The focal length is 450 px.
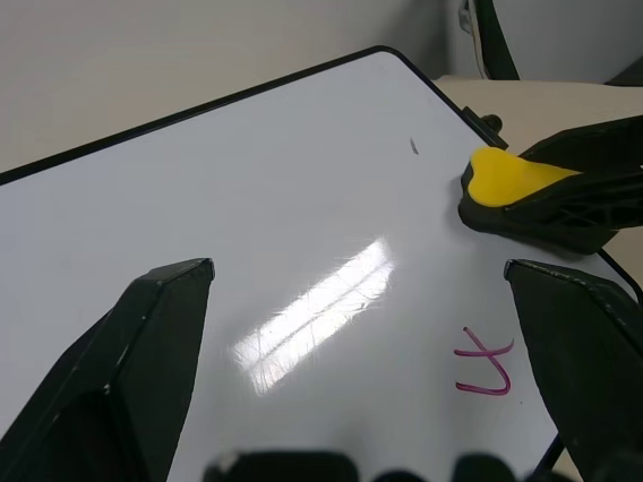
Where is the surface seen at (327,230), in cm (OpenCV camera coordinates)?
(0.2, -0.4, 18.7)

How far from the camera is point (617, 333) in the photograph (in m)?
0.068

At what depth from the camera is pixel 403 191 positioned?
0.211 meters

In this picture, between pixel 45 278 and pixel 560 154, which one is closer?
pixel 45 278

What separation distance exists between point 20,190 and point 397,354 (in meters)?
0.148

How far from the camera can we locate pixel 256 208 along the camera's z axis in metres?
0.182

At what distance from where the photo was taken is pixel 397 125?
0.233 metres

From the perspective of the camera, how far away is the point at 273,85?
22.2cm

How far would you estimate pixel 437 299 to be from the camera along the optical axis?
184 mm

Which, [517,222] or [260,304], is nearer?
[260,304]

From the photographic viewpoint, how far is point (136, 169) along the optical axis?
0.175 metres

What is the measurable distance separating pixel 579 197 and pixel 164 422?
0.168m

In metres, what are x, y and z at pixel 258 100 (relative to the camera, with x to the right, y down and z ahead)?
(-0.030, -0.067, 0.213)

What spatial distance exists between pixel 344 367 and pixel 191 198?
0.087 metres

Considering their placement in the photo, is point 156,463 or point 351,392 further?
point 351,392

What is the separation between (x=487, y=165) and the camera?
20.4 cm

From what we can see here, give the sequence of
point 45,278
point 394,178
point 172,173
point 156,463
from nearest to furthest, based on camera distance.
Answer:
point 156,463
point 45,278
point 172,173
point 394,178

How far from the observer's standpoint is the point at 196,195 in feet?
0.581

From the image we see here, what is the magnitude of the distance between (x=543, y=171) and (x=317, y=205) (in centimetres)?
10.6

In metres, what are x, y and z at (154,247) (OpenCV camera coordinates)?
(-0.060, 0.002, 0.161)

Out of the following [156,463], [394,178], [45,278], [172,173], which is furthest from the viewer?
[394,178]

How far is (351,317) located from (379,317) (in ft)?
0.038

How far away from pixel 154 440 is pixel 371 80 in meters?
0.219
